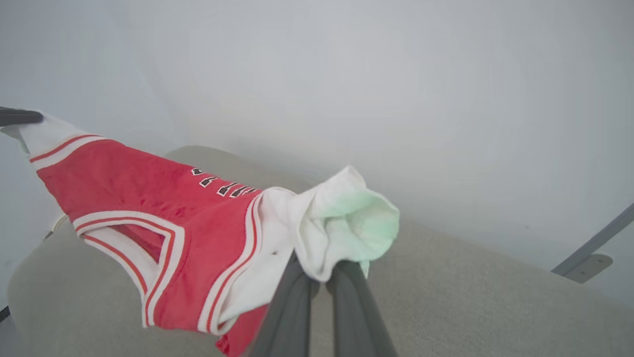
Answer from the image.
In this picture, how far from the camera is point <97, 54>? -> About 78.2cm from the camera.
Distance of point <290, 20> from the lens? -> It's about 46.5cm away.
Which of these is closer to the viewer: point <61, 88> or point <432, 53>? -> Point <432, 53> is nearer the lens.
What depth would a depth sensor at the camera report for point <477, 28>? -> 34.5cm or so.
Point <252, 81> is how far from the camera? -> 61.4cm.
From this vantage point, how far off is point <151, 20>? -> It's 64.0cm away.
